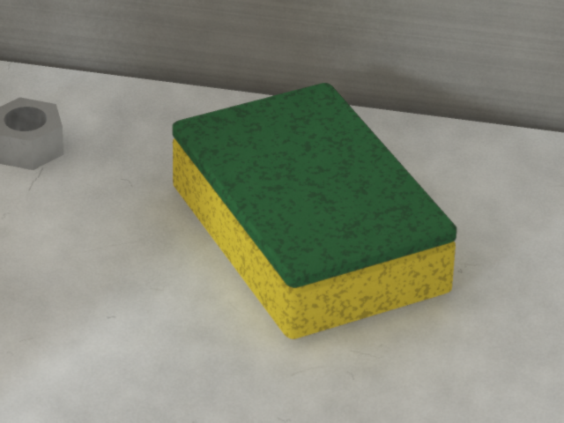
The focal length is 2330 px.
What is the Euclidean distance between the sponge at [313, 210] and the spot at pixel [538, 232]?
Roughly 9.3 centimetres.

Depth reading at the spot at pixel [293, 125]?
It's roughly 84.9 centimetres from the lens.

How far does the sponge at [313, 210] lie from the point of view of this shot?
Somewhere near 80.9 centimetres.

Depth to the spot at pixel [378, 258], please.
Around 79.2 centimetres.

Is the spot at pixel [252, 196] out past 35 centimetres from the camera? (yes/no)
yes

How far off is the nut at [30, 133] from whoever took this picture?
Depth: 86.9 centimetres.

I'd like to know the distance between the spot at pixel [538, 115] and the nut at [30, 133].
Roughly 19.7 centimetres in a straight line.

Guess how far the spot at pixel [538, 115] is from the lens.
Its depth is about 90.5 centimetres.

